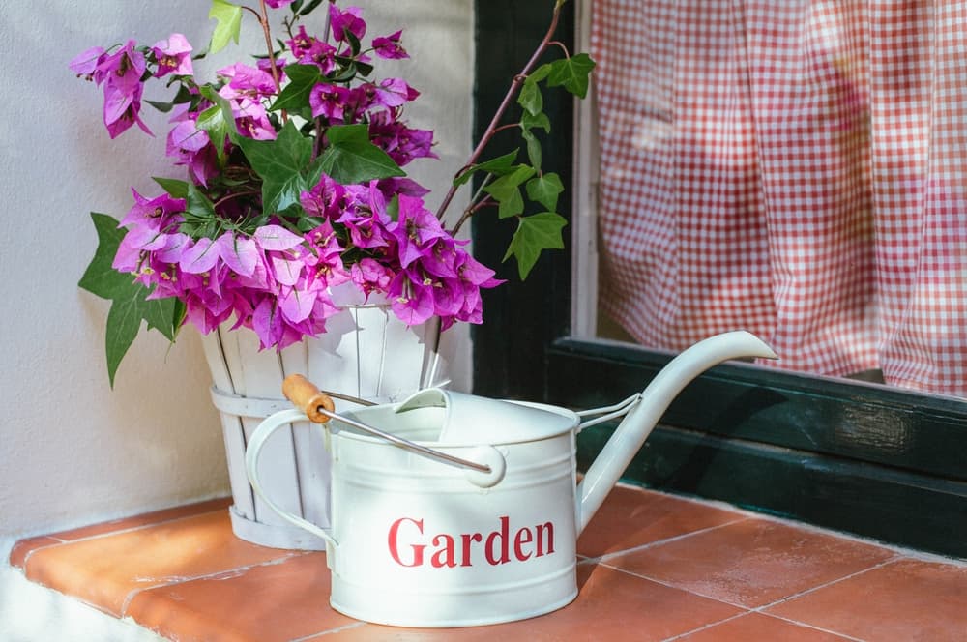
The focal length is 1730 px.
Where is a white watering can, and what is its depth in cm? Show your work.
Location: (470, 493)
Opposite edges: (288, 520), (772, 358)
Span in the image = sqrt((772 - 288)**2 + (520 - 358)**2) = 510 px
Actual span ~ 37.1 cm
Depth = focal length * actual span / span in the image = 1730 * 37.1 / 510 = 125.8 cm
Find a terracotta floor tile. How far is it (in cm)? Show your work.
Location: (751, 562)
Opposite edges: (610, 564), (893, 554)
Span in the image = sqrt((893 - 610)**2 + (564 - 554)**2) = 283 px
Actual span ~ 23.3 cm
Depth = focal length * actual span / span in the image = 1730 * 23.3 / 283 = 142.4 cm
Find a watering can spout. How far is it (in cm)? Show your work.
Location: (655, 412)
Opposite edges: (575, 522), (736, 331)
Span in the image = sqrt((736 - 575)**2 + (522 - 331)**2) = 250 px
Actual span ~ 19.7 cm
Depth = focal length * actual span / span in the image = 1730 * 19.7 / 250 = 136.3 cm
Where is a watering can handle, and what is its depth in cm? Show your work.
Location: (327, 411)
Opposite edges: (282, 388), (501, 479)
Span in the image = sqrt((501 - 282)**2 + (479 - 388)**2) = 237 px
Actual span ~ 16.8 cm
Depth = focal length * actual span / span in the image = 1730 * 16.8 / 237 = 122.6 cm
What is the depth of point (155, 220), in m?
1.331
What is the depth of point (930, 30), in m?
1.472
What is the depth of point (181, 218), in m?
1.332
